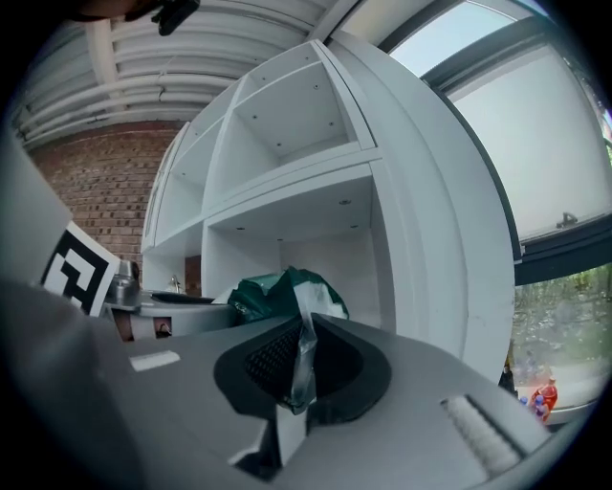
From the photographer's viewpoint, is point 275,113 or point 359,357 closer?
point 359,357

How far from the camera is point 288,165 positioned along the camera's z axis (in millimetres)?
163

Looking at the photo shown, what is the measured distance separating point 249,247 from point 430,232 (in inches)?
14.83

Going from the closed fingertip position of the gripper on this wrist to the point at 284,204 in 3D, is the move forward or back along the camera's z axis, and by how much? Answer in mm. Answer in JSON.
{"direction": "forward", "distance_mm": 64}

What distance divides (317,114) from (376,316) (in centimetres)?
54.6

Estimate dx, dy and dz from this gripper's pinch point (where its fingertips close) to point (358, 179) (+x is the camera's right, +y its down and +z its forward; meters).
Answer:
(0.056, -0.114, 0.023)

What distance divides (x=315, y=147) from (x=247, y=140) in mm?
218

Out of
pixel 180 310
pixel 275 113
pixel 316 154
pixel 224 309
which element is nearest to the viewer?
pixel 180 310

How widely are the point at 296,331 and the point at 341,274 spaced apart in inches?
10.32

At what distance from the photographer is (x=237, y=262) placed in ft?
0.867

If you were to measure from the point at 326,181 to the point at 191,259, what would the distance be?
0.953 m

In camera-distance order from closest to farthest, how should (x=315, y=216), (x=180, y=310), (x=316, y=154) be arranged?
(x=180, y=310) → (x=316, y=154) → (x=315, y=216)

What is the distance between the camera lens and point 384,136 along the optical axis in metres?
0.290

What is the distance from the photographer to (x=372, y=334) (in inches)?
2.75

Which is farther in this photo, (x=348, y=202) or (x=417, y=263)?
(x=348, y=202)

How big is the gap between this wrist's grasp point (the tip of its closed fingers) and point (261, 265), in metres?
0.246

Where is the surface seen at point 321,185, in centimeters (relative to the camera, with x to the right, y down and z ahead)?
(1.4, -5.8, 14.1)

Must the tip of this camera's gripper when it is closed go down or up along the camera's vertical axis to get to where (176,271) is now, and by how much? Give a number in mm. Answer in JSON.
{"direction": "down", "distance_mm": 111}

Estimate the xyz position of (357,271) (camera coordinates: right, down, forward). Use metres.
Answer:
(0.116, 0.068, 0.325)

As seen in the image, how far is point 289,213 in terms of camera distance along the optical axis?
20.3 cm

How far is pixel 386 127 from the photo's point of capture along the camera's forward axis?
11.29 inches

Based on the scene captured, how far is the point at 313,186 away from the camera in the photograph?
0.473 feet

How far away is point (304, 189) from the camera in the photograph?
14.8 centimetres

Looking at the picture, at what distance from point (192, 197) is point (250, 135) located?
1.381 ft

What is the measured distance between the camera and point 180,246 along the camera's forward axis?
411 millimetres

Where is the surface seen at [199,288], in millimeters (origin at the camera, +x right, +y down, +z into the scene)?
(-673, 289, 752)

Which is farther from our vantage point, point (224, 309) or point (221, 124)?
point (221, 124)
